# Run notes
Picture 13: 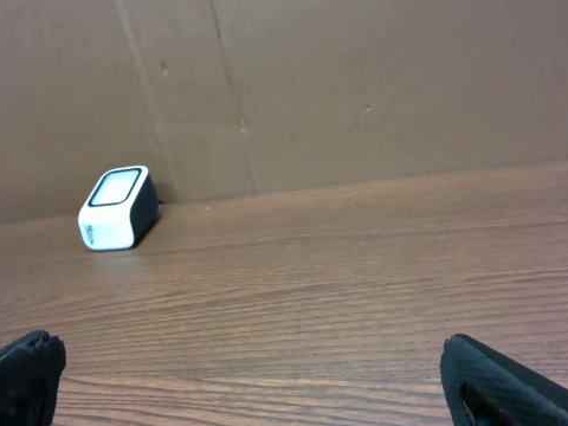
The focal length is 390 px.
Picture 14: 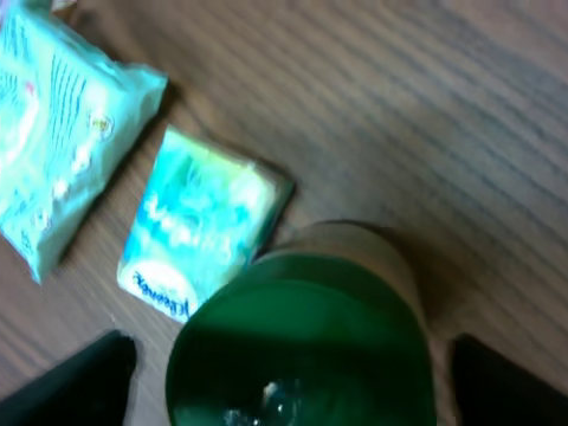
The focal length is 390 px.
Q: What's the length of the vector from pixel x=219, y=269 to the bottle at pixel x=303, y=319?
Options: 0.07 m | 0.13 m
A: 0.07 m
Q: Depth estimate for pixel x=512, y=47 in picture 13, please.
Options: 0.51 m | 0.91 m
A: 0.51 m
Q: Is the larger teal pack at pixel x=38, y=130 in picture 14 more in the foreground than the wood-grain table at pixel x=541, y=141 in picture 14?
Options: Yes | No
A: No
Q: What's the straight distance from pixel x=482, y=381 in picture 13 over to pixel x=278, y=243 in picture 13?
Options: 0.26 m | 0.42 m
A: 0.42 m
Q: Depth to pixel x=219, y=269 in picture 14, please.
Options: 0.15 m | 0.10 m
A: 0.15 m
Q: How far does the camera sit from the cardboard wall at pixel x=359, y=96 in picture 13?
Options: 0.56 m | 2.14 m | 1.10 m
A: 0.56 m
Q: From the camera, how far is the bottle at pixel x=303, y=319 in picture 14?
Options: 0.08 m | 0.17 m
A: 0.08 m
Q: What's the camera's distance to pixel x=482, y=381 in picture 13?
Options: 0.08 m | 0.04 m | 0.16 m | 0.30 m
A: 0.08 m
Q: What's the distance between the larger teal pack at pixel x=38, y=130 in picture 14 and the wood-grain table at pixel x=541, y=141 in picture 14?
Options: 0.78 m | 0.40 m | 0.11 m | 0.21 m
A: 0.21 m
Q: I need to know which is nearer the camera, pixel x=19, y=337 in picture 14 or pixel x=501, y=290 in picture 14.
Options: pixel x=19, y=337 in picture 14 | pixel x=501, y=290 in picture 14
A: pixel x=501, y=290 in picture 14
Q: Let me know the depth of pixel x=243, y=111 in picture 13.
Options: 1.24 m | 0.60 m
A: 0.60 m
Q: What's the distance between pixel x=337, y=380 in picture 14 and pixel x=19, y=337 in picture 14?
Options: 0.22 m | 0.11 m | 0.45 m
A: 0.22 m
